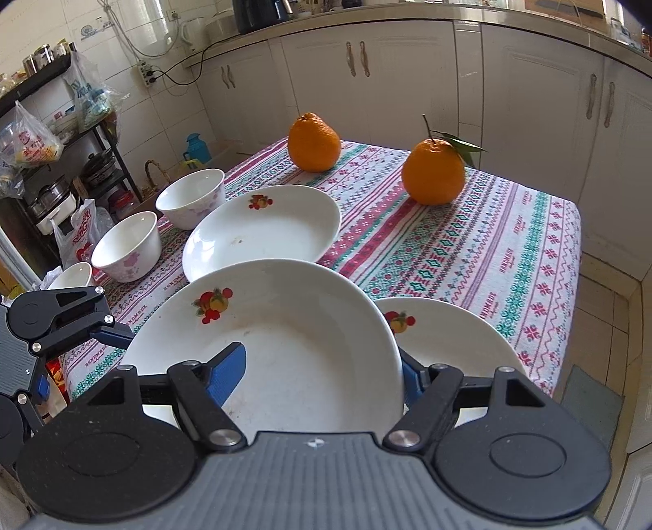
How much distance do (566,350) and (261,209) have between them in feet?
1.26

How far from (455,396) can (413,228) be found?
0.28 meters

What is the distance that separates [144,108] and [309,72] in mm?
1064

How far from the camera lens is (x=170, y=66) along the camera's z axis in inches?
53.66

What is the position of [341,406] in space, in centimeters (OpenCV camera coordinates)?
(1.3, 6.1, 13.6)

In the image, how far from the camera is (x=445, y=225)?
0.32 meters

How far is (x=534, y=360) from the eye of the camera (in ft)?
0.65

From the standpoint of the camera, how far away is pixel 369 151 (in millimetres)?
480

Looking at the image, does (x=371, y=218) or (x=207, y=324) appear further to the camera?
(x=371, y=218)

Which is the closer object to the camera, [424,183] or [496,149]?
[424,183]

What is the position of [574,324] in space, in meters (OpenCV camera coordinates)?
(0.255, 0.044, 0.215)

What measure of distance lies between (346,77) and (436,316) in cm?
111.6

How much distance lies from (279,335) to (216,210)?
0.26 m

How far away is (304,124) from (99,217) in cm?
112.5

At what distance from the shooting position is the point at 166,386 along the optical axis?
0.09 metres

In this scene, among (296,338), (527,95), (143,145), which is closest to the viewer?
(296,338)

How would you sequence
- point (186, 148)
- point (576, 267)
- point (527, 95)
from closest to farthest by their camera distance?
1. point (576, 267)
2. point (527, 95)
3. point (186, 148)

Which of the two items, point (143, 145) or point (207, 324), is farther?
point (143, 145)

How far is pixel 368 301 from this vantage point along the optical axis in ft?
0.47

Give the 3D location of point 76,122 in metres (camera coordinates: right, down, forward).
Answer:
(-1.093, -0.718, 0.926)

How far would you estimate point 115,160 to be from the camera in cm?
134.2

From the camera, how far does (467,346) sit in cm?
20.2

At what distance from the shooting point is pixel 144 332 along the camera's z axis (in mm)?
172
